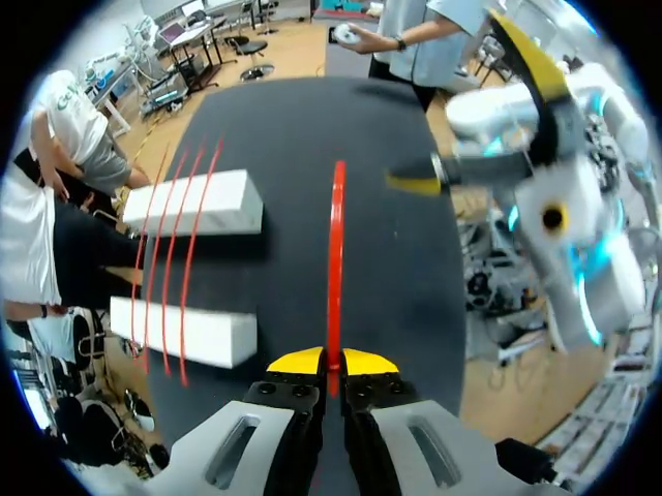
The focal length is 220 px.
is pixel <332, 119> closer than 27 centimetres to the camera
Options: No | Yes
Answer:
No
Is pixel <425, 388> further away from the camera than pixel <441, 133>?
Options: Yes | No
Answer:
No
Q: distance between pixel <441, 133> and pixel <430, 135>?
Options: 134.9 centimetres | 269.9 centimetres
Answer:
134.9 centimetres
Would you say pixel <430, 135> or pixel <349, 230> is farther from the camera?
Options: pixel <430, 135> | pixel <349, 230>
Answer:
pixel <430, 135>
